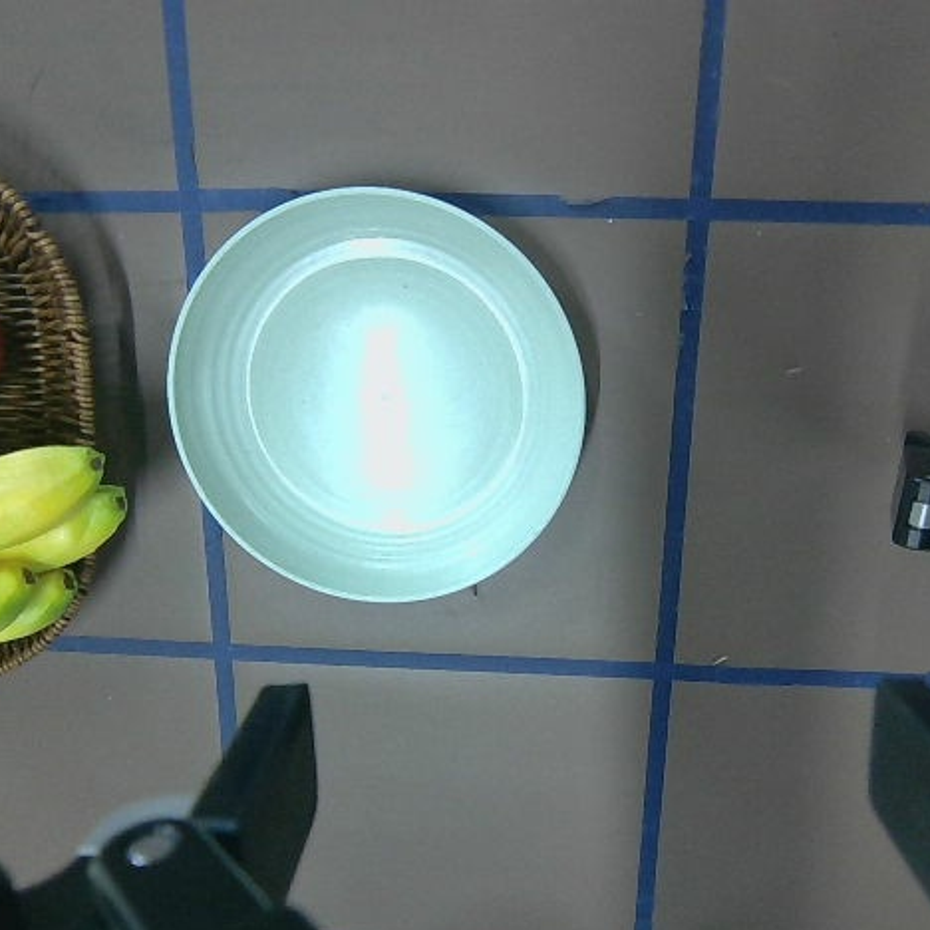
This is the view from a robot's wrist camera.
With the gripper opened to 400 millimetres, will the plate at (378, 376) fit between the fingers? Yes.
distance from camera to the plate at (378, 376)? 452 millimetres.
